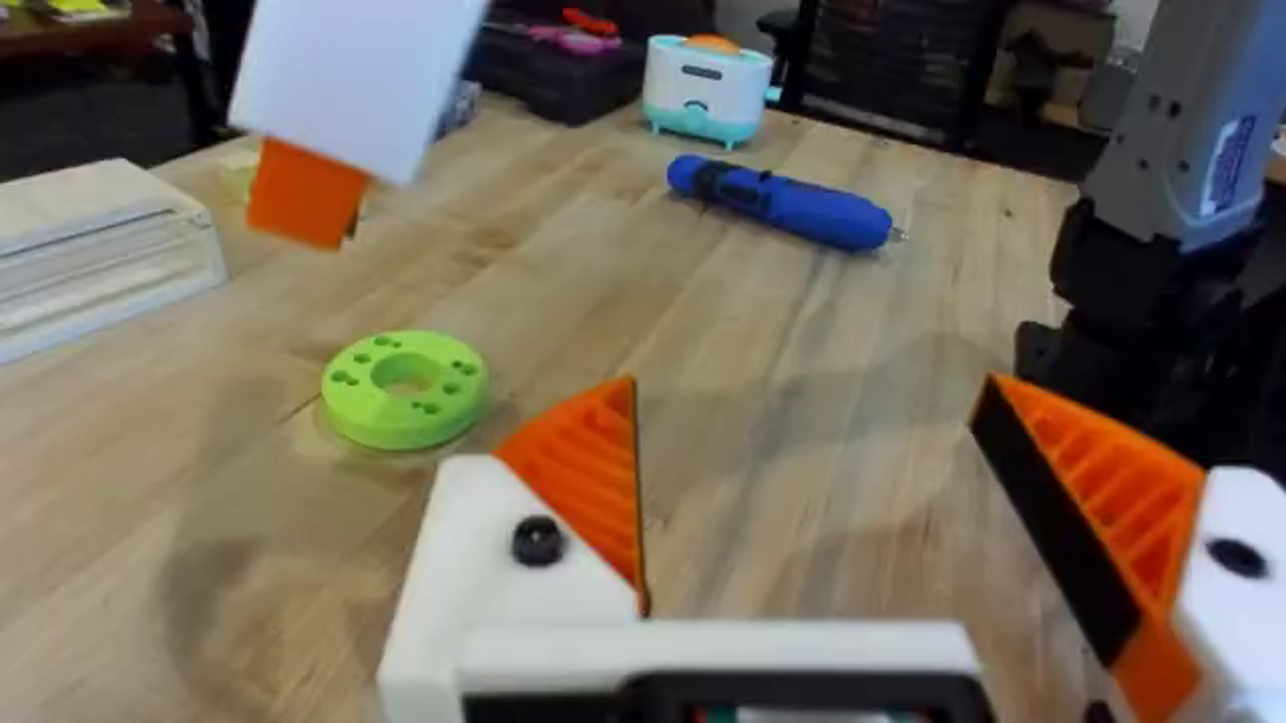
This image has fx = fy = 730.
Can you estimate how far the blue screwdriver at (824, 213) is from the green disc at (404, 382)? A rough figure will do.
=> The distance separating the green disc at (404, 382) and the blue screwdriver at (824, 213) is roughly 15 in.
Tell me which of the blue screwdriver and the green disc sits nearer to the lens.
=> Of the blue screwdriver and the green disc, the lower depth value goes to the green disc.
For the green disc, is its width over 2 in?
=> Yes.
